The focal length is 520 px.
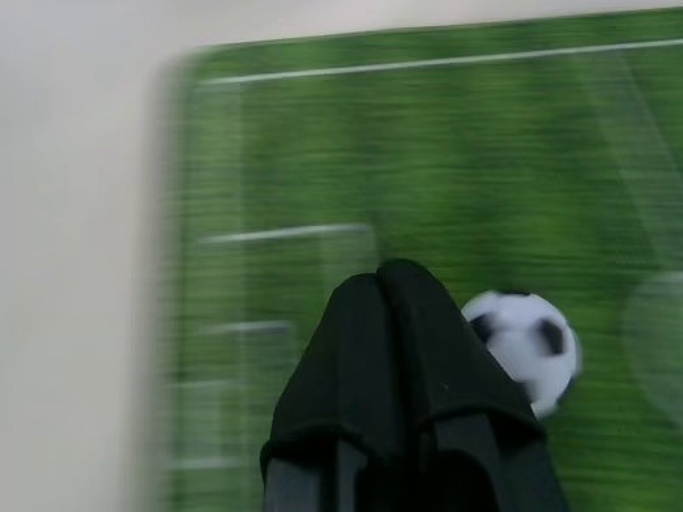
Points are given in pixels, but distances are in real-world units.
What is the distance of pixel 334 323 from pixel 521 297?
0.154 ft

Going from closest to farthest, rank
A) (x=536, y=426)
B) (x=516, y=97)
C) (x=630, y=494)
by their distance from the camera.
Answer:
(x=536, y=426)
(x=630, y=494)
(x=516, y=97)

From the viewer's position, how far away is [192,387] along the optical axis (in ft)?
0.356

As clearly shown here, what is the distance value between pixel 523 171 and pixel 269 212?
6.3 centimetres

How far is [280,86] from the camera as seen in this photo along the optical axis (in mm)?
142

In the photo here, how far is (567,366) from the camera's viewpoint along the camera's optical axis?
0.330ft

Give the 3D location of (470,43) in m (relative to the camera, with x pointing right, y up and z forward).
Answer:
(0.037, 0.061, 0.146)

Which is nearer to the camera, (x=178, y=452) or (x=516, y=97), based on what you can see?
(x=178, y=452)

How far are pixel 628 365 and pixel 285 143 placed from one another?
0.097m

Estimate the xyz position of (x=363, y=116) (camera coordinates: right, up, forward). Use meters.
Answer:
(0.006, 0.037, 0.136)

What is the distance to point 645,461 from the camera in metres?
0.102

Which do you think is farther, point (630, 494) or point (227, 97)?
point (227, 97)

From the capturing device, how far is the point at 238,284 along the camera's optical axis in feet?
0.386

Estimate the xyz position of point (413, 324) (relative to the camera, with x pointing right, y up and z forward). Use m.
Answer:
(0.010, -0.009, 0.070)

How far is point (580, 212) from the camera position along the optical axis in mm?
121

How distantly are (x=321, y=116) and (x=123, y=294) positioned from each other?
66 mm

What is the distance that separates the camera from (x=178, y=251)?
122mm

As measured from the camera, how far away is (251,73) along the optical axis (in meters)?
0.144

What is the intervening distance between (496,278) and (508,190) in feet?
0.075

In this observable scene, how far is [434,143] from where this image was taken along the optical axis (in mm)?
132

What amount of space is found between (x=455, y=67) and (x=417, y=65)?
11 millimetres

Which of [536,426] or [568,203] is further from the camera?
[568,203]

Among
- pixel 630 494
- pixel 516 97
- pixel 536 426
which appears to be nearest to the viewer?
pixel 536 426
